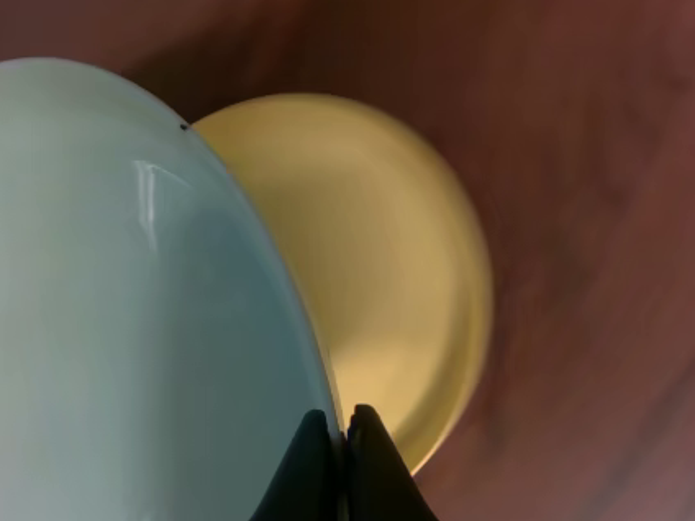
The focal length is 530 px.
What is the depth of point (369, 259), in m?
0.227
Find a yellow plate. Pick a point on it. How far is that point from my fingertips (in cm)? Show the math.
Where the fingertips would meet: at (325, 452), depth ≈ 9.5 cm
Yellow plate: at (354, 192), depth ≈ 23.2 cm
Ahead = object depth - fingertip depth = 23.2 - 9.5 = 13.7 cm
Right of the fingertips ≈ 1.3 cm
Down from the fingertips ≈ -6.3 cm
Total distance = √(ahead² + right² + down²) = √(13.7² + 1.3² + (-6.3)²) = 15.1 cm
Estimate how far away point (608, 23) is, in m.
0.220
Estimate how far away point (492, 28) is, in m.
0.234
